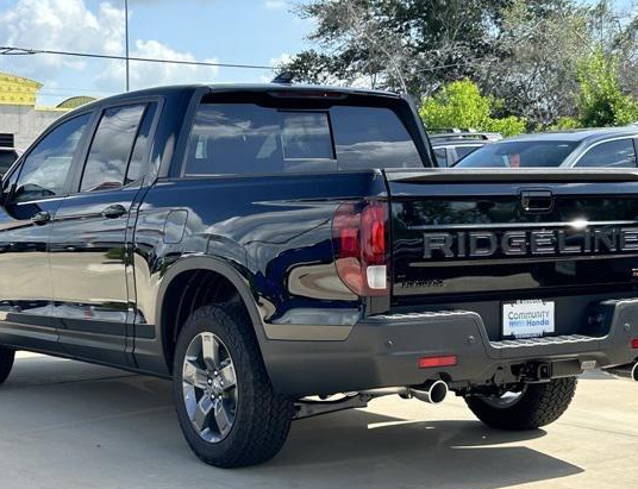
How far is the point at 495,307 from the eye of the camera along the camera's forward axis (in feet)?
18.6

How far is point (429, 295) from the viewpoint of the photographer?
17.9 feet

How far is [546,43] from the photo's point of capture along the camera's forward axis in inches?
1894

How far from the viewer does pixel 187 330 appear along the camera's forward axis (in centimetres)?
615

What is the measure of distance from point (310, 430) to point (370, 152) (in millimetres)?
1675

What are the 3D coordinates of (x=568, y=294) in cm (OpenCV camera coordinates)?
(120, 24, 591)

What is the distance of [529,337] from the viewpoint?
18.9 ft

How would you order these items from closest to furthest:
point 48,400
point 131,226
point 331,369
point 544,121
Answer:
point 331,369
point 131,226
point 48,400
point 544,121

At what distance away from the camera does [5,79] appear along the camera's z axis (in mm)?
55035

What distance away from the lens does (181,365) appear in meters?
6.22

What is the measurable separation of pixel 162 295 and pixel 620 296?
92.2 inches

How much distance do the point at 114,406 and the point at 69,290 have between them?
100 centimetres

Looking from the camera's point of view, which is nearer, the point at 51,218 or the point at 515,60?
the point at 51,218

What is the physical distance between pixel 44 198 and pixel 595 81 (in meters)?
22.7

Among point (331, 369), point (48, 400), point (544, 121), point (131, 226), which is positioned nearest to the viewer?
point (331, 369)

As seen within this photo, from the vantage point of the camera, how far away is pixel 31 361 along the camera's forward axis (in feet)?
32.9

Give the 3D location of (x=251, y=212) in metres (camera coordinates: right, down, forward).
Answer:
(-0.32, -0.15, 5.76)

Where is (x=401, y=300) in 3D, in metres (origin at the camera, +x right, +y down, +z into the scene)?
(0.36, 0.25, 5.38)

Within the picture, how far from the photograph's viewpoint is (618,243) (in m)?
6.07

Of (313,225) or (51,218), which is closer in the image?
(313,225)

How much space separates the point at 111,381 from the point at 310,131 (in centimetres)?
292

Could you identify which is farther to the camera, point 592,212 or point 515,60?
point 515,60

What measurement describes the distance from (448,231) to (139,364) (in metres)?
2.13
